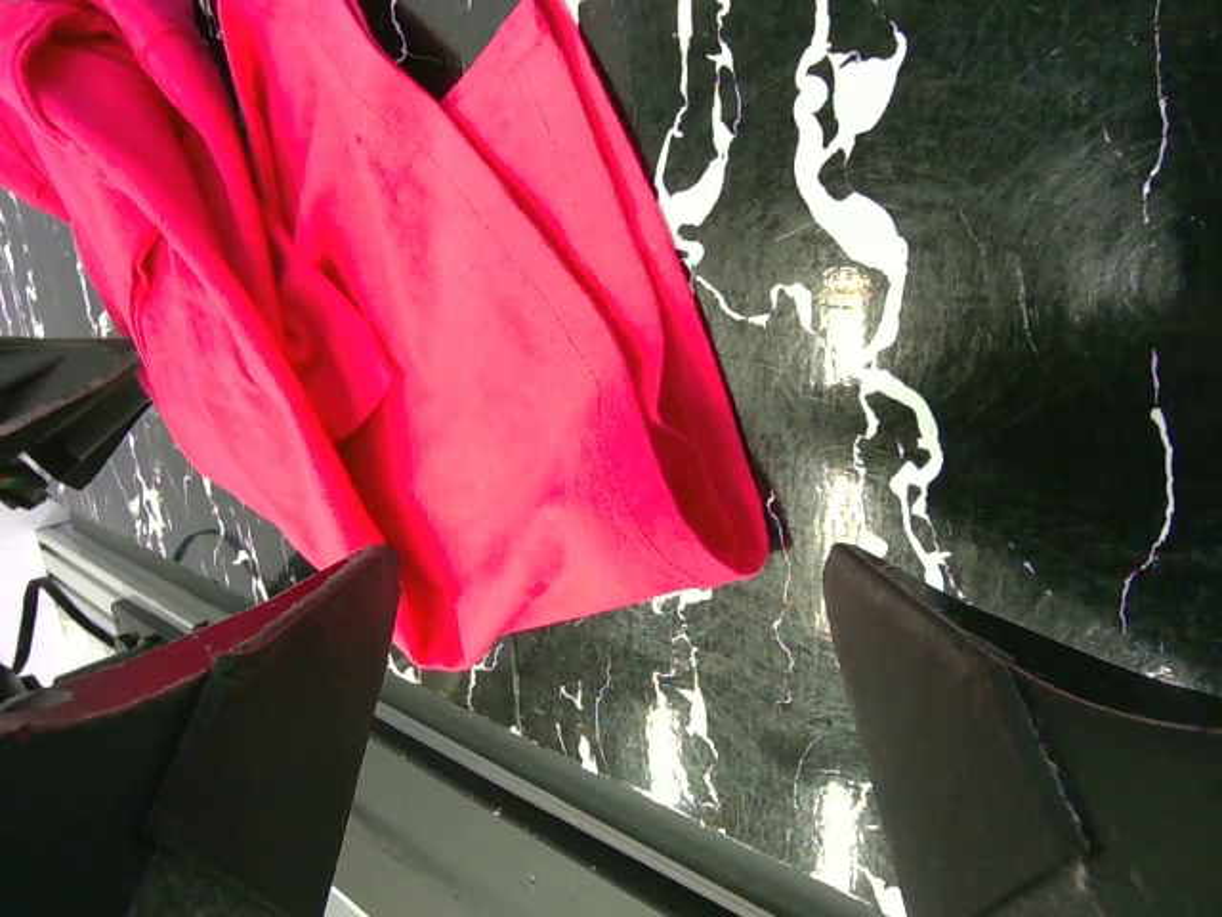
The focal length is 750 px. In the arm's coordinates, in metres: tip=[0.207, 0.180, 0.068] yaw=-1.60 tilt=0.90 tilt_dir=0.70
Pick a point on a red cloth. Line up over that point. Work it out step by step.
Red cloth: pixel (409, 314)
Spot straight below the gripper: (748, 503)
Gap right in the image ≈ -0.122 m
Gap up in the image ≈ 0.044 m
Image right, in the arm's axes = (cos(yaw), sin(yaw)) = (cos(-1.60), sin(-1.60)) = (-0.029, -1.000)
Image up, in the arm's axes = (-sin(yaw), cos(yaw)) = (1.000, -0.029)
Move = gap right × image right + gap up × image up = -0.122 × (-0.029, -1.000) + 0.044 × (1.000, -0.029) = (0.048, 0.121) m
Goal = tip + move = (0.207, 0.180) + (0.048, 0.121) = (0.255, 0.301) m
Length of the move = √(0.048² + 0.121²) = 0.130 m
Already lined up (within 0.02 m)? 0.130 ≥ 0.02, so no
